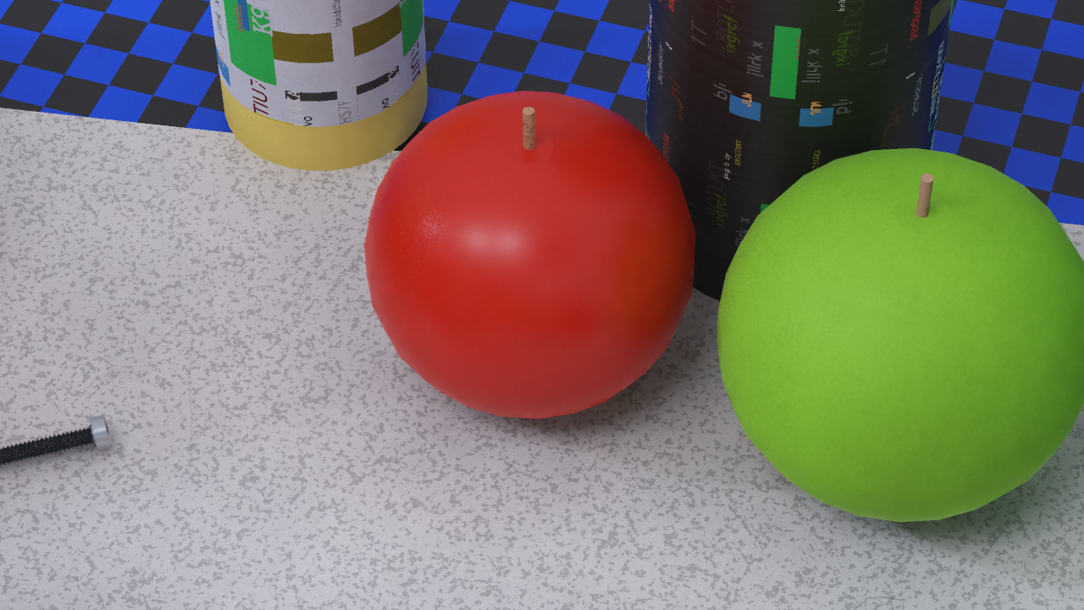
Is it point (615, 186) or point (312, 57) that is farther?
point (312, 57)

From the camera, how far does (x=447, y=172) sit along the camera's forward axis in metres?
0.576

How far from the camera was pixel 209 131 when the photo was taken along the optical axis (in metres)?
0.675

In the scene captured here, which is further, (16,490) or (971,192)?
(16,490)

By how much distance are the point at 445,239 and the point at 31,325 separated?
11.7 centimetres

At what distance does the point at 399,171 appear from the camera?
58.7 centimetres

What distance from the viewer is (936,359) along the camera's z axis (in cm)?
54.2

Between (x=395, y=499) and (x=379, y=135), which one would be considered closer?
(x=395, y=499)

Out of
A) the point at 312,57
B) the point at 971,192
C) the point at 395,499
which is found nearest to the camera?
the point at 971,192

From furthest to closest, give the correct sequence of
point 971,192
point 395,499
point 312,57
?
point 312,57
point 395,499
point 971,192

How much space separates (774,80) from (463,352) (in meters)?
0.087

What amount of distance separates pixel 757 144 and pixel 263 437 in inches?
5.01

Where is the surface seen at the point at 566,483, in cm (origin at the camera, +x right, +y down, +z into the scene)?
(0.5, 3.9, 60.1)

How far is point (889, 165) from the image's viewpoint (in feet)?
1.856

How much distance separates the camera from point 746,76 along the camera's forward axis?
0.581 m

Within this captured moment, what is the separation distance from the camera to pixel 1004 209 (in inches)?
21.96

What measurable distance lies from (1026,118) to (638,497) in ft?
0.508

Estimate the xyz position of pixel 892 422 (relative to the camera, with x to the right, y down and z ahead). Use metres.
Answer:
(0.070, 0.023, 0.546)

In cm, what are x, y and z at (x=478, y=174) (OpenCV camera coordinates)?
(-1.3, -2.7, 57.3)

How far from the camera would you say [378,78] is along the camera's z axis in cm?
65.0

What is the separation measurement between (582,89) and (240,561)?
0.165 metres

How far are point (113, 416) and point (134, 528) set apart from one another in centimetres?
3.2

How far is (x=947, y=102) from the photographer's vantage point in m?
0.682
